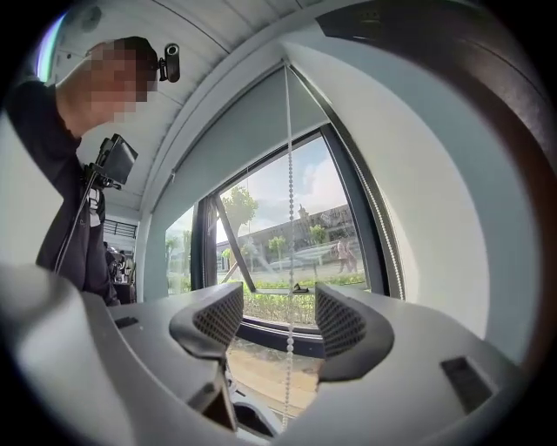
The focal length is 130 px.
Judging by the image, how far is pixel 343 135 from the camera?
1.112ft

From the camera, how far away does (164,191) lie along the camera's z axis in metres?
1.615

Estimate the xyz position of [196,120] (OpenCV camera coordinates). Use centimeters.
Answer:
(-77.3, -93.2, 93.7)

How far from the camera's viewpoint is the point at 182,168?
1.228 metres

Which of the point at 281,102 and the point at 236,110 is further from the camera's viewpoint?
the point at 236,110

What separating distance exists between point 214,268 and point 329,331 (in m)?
0.827

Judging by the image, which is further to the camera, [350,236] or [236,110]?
[236,110]

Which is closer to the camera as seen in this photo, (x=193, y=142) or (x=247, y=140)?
(x=247, y=140)

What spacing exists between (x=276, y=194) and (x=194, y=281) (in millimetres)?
683

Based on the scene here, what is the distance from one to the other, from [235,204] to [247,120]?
0.530 meters

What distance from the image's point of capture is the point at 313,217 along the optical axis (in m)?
0.627

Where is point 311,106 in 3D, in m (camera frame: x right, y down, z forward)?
(0.132, -0.463, 0.431)

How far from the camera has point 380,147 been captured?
0.553 ft

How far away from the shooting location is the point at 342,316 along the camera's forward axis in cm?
6.6

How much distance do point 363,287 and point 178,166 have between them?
206.9 centimetres

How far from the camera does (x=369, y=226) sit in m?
0.287

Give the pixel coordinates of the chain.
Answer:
(291, 190)

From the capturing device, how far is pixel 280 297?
73.6 cm
